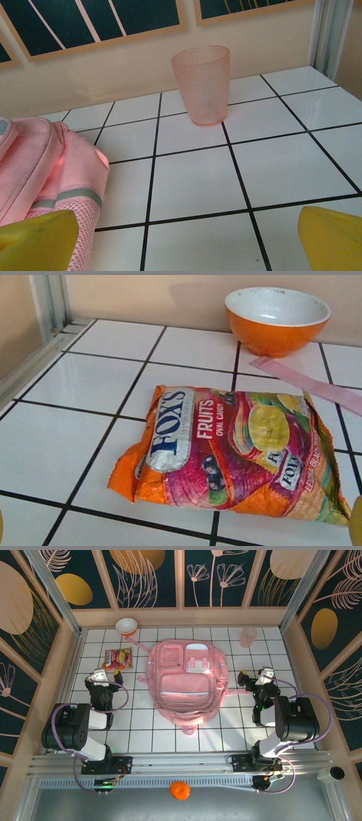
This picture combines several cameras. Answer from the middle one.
What's the lateral misalignment of the pink bag strap near [357, 403] relative to the jaws? Roughly 0.180 m to the right.
What is the forward (approach-axis) distance from the jaw tips to the pink bag strap near [357, 403]? I'd say 0.227 m.
